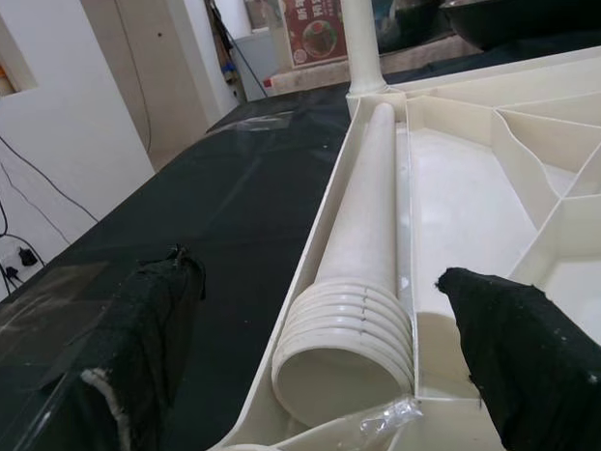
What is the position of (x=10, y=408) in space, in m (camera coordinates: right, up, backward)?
(-0.145, -0.091, -0.197)

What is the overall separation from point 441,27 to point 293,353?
3.612 feet

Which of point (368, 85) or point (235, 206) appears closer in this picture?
point (235, 206)

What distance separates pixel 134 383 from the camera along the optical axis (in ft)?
0.213

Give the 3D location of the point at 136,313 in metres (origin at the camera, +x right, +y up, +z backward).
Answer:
(-0.029, -0.015, -0.069)

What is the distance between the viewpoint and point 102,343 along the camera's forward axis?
2.46 inches

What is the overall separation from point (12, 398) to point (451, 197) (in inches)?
10.76

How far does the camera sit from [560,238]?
173 millimetres

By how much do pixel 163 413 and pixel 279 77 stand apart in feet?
3.520

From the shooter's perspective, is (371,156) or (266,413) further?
(371,156)

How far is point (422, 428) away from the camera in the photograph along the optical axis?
97 mm

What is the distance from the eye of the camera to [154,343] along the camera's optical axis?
0.234 ft

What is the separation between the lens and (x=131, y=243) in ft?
1.099

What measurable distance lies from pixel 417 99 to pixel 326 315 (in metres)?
0.344

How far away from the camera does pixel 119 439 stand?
62 mm

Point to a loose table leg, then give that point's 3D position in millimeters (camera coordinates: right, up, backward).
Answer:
(361,277), at (23, -19, -146)

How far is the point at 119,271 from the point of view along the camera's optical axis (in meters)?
0.297
